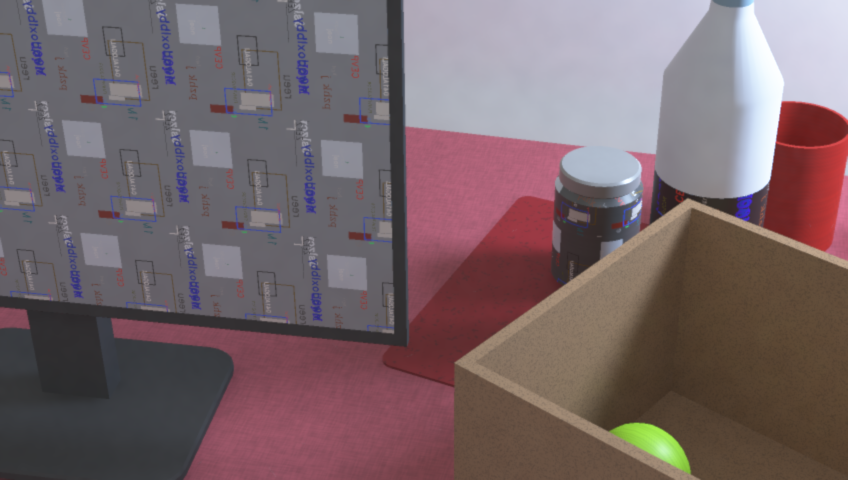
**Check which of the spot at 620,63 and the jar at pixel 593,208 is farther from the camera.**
The spot at 620,63

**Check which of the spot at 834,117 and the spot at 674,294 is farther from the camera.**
The spot at 834,117

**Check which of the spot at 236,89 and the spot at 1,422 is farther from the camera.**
The spot at 1,422

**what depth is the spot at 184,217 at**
Approx. 96.1 cm

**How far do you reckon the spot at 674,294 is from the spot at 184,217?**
Approx. 36.2 cm

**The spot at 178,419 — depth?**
Approx. 105.6 cm

